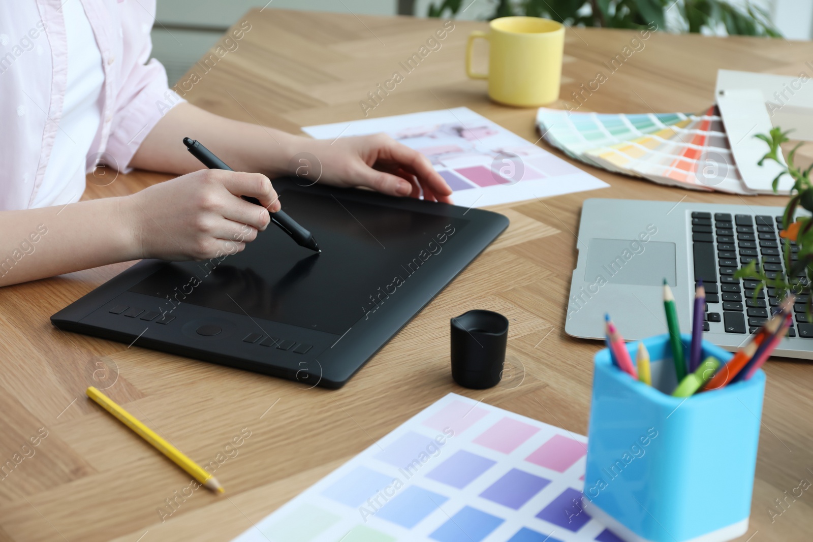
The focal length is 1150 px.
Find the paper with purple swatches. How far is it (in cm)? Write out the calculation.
Position in the image: (473, 156)
Edges: (305, 127), (607, 185)
Apparent span = √((607 − 305)² + (185 − 127)²) = 308 px
Actual span ≈ 35.5 cm
Depth = focal length × actual span ÷ apparent span = 1150 × 35.5 ÷ 308 = 132.5 cm
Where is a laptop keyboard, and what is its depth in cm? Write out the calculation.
Position in the image: (734, 253)
Edges: (710, 213), (789, 337)
Apparent span = √((789 − 710)² + (337 − 213)²) = 147 px
Actual span ≈ 13.1 cm
Depth = focal length × actual span ÷ apparent span = 1150 × 13.1 ÷ 147 = 102.5 cm
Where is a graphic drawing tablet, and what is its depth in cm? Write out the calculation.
Position in the image: (295, 286)
Edges: (61, 328), (506, 224)
Apparent span = √((506 − 61)² + (328 − 224)²) = 457 px
Actual span ≈ 39.1 cm
Depth = focal length × actual span ÷ apparent span = 1150 × 39.1 ÷ 457 = 98.4 cm
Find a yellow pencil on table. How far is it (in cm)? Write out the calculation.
Position in the image: (155, 440)
Edges: (87, 389), (222, 491)
Apparent span = √((222 − 87)² + (491 − 389)²) = 169 px
Actual span ≈ 12.2 cm
Depth = focal length × actual span ÷ apparent span = 1150 × 12.2 ÷ 169 = 83.0 cm
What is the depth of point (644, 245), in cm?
107.1
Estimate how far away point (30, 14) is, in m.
1.103
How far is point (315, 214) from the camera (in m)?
1.112
